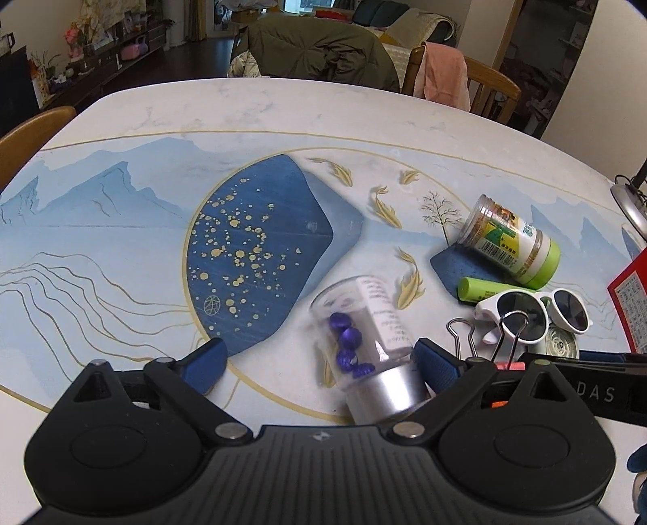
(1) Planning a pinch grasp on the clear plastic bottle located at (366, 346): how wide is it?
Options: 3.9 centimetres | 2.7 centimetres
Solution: 3.9 centimetres
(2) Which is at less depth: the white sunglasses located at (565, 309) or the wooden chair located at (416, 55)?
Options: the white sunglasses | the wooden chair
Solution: the white sunglasses
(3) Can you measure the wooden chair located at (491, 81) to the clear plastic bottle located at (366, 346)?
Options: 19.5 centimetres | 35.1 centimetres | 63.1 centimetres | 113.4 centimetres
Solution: 113.4 centimetres
